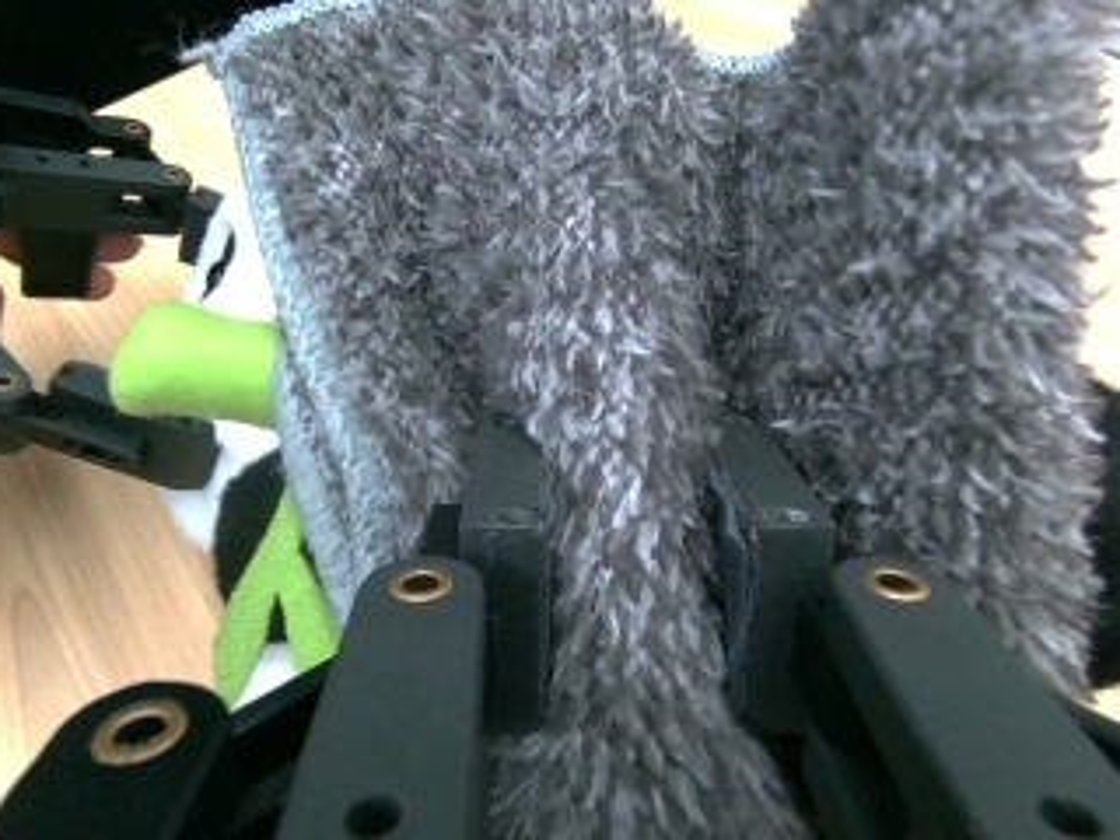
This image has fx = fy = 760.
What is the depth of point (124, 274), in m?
0.326
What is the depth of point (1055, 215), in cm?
7.7
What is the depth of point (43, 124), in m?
0.211
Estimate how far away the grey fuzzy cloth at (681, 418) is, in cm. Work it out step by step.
Physical size ~ 9.1 cm
Edge pixels: (281, 418), (1093, 418)
Size in the image = 1093 - 281 = 812 px
Depth = focal length * physical size / size in the image = 760 * 9.1 / 812 = 8.5 cm
